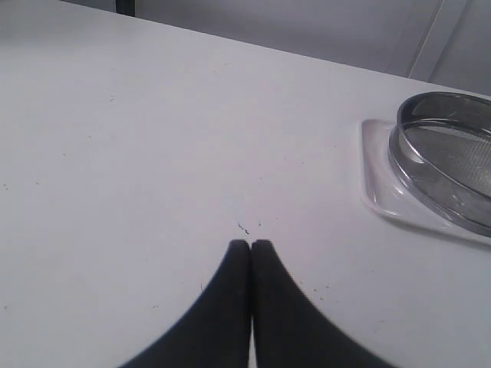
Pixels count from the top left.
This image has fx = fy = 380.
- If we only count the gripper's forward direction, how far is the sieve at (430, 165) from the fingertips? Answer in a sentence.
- For the fingertips to be even with the sieve at (430, 165), the arm must advance 25.3 centimetres.
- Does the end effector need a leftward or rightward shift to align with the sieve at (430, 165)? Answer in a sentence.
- Relative to the end effector, the sieve at (430, 165) falls on the right.
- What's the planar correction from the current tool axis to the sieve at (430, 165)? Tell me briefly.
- Move 18.2 centimetres to the right and 5.9 centimetres down.
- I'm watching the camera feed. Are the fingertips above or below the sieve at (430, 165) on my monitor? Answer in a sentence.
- The fingertips appear below the sieve at (430, 165) in the photo.
